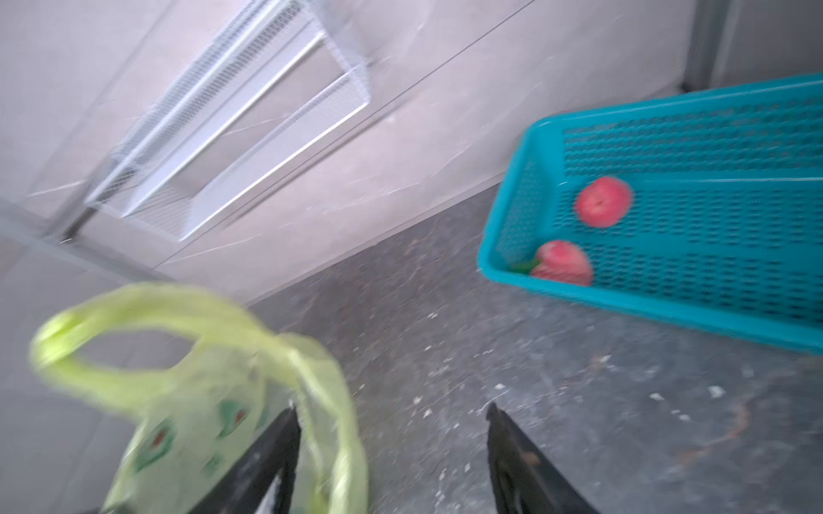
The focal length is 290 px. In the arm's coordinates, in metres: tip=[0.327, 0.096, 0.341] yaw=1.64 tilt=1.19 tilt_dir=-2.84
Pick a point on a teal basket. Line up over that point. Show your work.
Teal basket: pixel (710, 259)
Going straight down, the gripper lands at: (550, 476)
Gap right in the image ≈ 0.231 m
Gap up in the image ≈ 0.188 m
Image right, in the arm's axes = (cos(yaw), sin(yaw)) = (cos(1.64), sin(1.64)) = (-0.069, 0.998)
Image up, in the arm's axes = (-sin(yaw), cos(yaw)) = (-0.998, -0.069)
Move = gap right × image right + gap up × image up = 0.231 × (-0.069, 0.998) + 0.188 × (-0.998, -0.069) = (-0.204, 0.218) m
New position = tip + move = (0.327, 0.096) + (-0.204, 0.218) = (0.123, 0.314) m
Length of the move = √((-0.204)² + 0.218²) = 0.299 m
Lined up before the move (within 0.02 m)? 0.299 ≥ 0.02, so no
